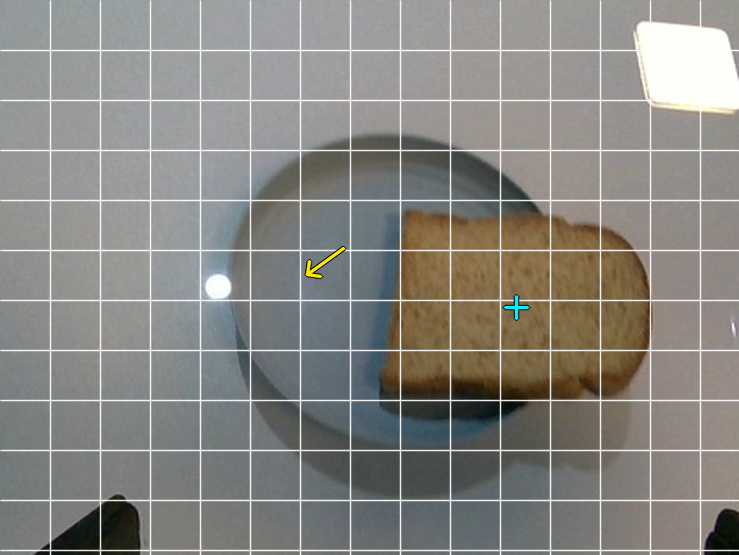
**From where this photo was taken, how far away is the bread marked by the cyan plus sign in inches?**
14.7

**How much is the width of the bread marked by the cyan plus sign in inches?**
5.5

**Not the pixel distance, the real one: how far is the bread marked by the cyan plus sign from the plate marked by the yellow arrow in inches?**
4.7

